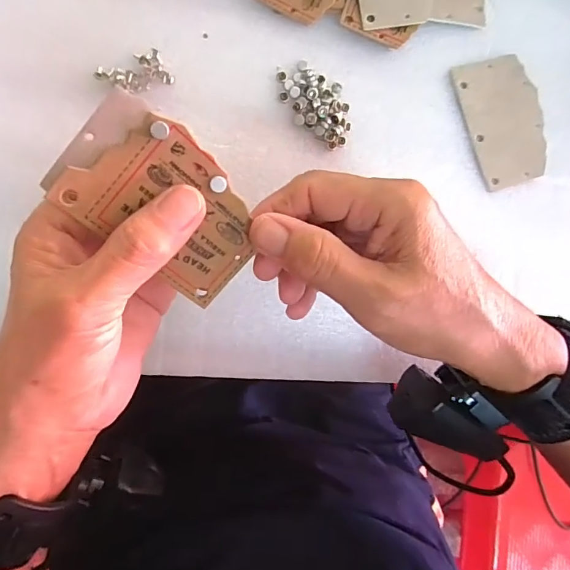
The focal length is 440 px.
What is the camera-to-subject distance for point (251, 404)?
42.2 centimetres

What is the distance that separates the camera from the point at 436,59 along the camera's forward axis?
0.955ft

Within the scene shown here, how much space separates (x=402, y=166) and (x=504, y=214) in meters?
0.08

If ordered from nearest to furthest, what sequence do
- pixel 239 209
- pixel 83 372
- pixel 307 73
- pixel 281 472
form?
pixel 83 372, pixel 239 209, pixel 307 73, pixel 281 472

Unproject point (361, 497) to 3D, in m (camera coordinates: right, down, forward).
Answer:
(0.055, 0.154, 0.319)

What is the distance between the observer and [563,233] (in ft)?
0.99

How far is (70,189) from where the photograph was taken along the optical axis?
17.1 cm

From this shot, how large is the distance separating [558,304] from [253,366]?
0.21 m

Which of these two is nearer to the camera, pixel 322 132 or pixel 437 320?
pixel 437 320

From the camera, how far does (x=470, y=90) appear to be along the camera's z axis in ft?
0.96

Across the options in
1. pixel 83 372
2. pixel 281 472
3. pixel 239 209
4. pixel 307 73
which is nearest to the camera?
pixel 83 372

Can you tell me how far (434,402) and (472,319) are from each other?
66 millimetres

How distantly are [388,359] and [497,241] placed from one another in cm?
11.0

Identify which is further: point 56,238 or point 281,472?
point 281,472

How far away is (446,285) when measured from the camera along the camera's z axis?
178mm

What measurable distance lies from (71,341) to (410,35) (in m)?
0.27

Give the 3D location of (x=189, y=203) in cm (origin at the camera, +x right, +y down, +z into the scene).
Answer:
(-3.8, -3.2, 17.4)

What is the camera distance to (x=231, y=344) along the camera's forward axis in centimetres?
26.5

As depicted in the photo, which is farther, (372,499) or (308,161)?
(372,499)

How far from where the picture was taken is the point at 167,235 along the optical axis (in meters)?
0.17

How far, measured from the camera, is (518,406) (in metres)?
0.21

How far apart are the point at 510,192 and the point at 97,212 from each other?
25.7cm

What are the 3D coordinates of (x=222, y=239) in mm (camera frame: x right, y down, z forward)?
(-27, -20, 193)
